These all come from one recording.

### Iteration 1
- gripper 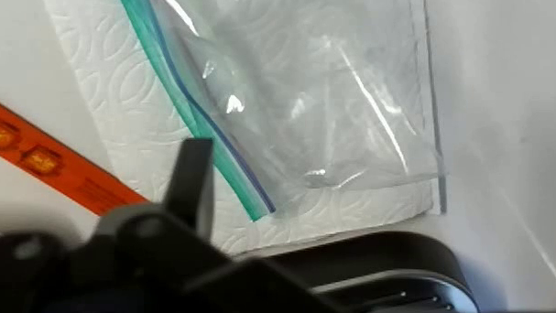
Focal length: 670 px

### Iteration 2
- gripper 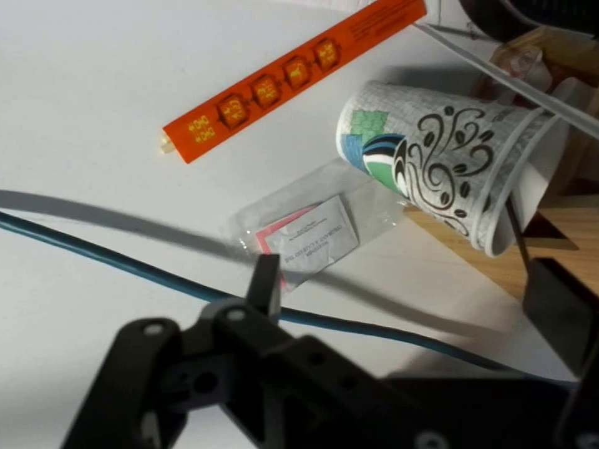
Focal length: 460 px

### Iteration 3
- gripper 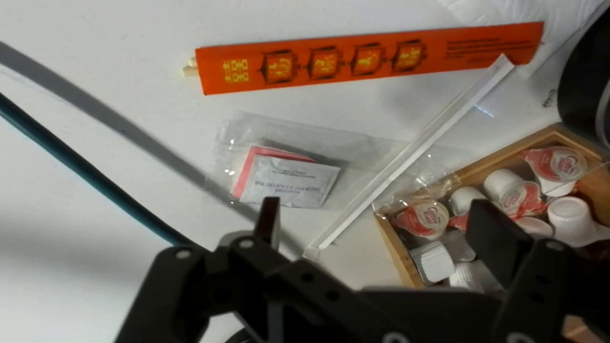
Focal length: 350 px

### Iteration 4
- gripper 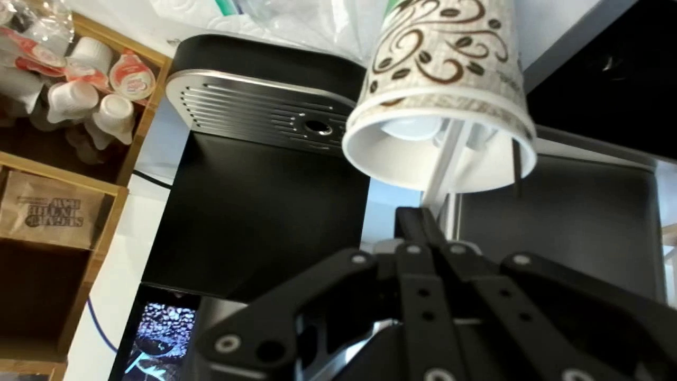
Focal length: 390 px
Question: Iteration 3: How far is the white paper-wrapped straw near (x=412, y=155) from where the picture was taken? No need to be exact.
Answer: Around 273 mm.

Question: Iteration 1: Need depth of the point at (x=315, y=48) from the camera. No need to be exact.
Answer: The point at (x=315, y=48) sits about 352 mm away.

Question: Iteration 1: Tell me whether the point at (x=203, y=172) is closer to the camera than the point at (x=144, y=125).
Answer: yes

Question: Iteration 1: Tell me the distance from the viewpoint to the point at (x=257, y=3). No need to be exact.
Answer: It's roughly 332 mm from the lens.

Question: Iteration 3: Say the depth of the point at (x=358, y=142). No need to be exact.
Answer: Approximately 254 mm.

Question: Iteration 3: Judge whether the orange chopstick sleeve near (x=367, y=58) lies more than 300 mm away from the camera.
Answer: no

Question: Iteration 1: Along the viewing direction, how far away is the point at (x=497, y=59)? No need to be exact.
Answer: Roughly 373 mm from the viewpoint.

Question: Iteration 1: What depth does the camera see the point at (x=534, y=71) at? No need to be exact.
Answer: Somewhere near 381 mm.

